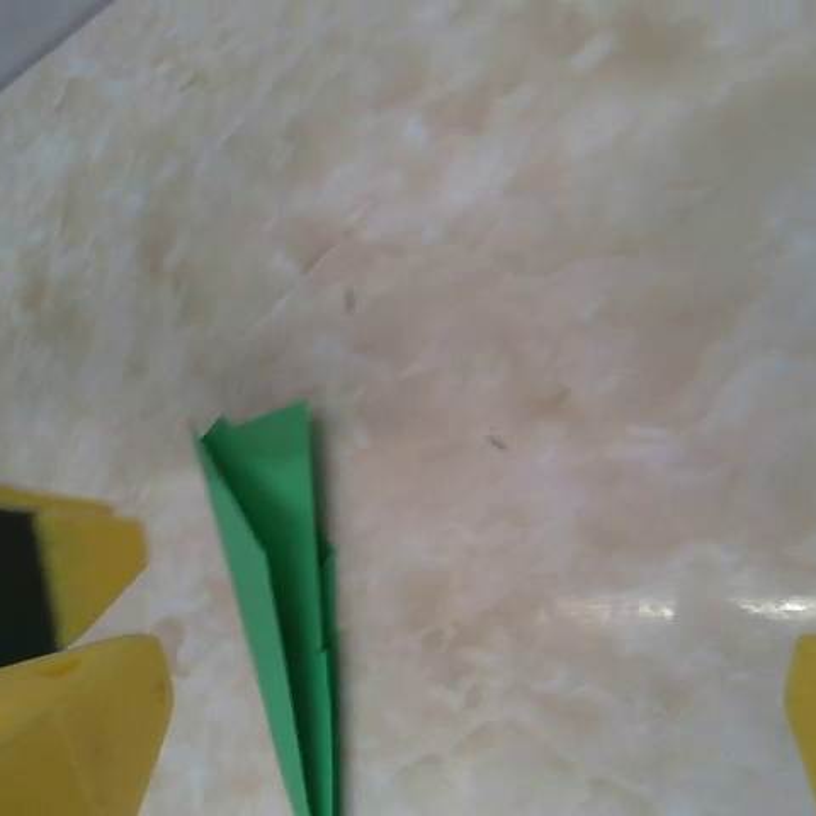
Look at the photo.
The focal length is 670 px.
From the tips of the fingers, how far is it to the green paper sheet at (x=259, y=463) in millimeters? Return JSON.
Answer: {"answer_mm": 212}
